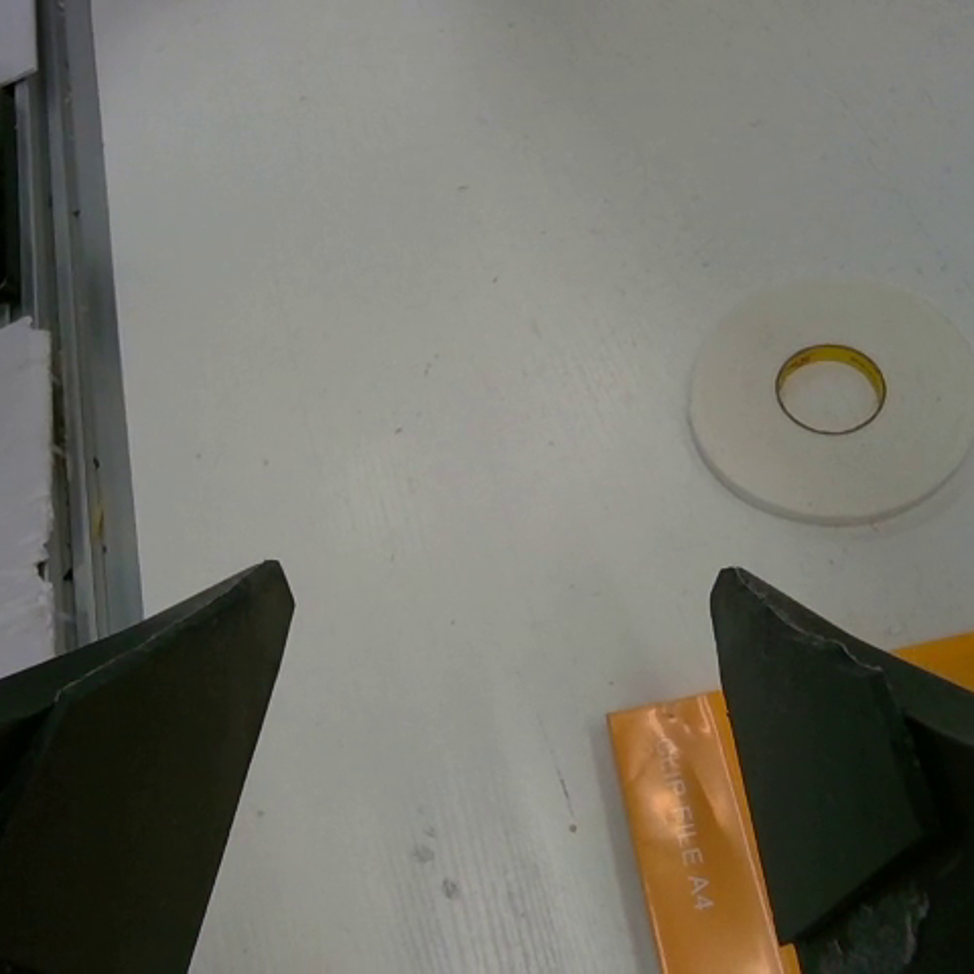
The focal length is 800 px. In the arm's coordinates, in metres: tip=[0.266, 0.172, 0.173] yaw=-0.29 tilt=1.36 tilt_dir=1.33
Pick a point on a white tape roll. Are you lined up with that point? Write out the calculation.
White tape roll: at (867, 471)
Going straight down, the gripper lands at: (597, 735)
Error right in the image ≈ 0.105 m
Error up in the image ≈ 0.091 m
Image right, in the arm's axes = (cos(yaw), sin(yaw)) = (cos(-0.29), sin(-0.29)) = (0.958, -0.286)
Image up, in the arm's axes = (-sin(yaw), cos(yaw)) = (0.286, 0.958)
Move = error right × image right + error up × image up = 0.105 × (0.958, -0.286) + 0.091 × (0.286, 0.958) = (0.127, 0.057) m
Target = tip + move = (0.266, 0.172) + (0.127, 0.057) = (0.393, 0.229) m
Distance to move = √(0.127² + 0.057²) = 0.139 m
Lined up (within 0.02 m)? 0.139 ≥ 0.02, so no
